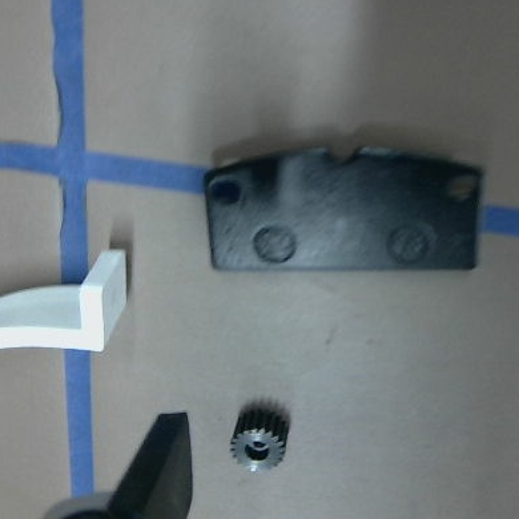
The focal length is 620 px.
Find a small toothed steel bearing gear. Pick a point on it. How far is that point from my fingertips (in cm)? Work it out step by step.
Where the fingertips would meet: at (374, 423), depth ≈ 16.0 cm
Small toothed steel bearing gear: at (260, 439), depth ≈ 23.4 cm
Forward = object depth - fingertip depth = 23.4 - 16.0 = 7.4 cm
Right of the fingertips ≈ -3.8 cm
Down from the fingertips ≈ 3.3 cm
Straight-line distance = √(forward² + right² + down²) = √(7.4² + (-3.8)² + 3.3²) = 8.9 cm
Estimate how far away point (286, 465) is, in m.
0.252
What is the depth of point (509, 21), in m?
0.184
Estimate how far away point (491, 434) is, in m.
0.241
